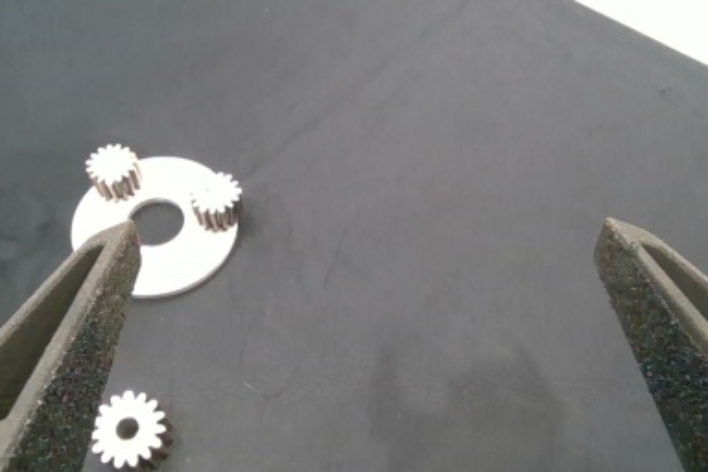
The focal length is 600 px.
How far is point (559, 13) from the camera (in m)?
0.663
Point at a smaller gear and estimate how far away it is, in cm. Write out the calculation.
Pixel: (216, 200)
Edges: (198, 220), (238, 188)
Size in pixels = sqrt((238 - 198)^2 + (220 - 188)^2) = 51 px
Real size: about 4.2 cm
Depth = focal length * real size / size in pixels = 600 * 4.2 / 51 = 49.4 cm
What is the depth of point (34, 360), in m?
0.090
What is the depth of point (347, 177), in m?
0.546
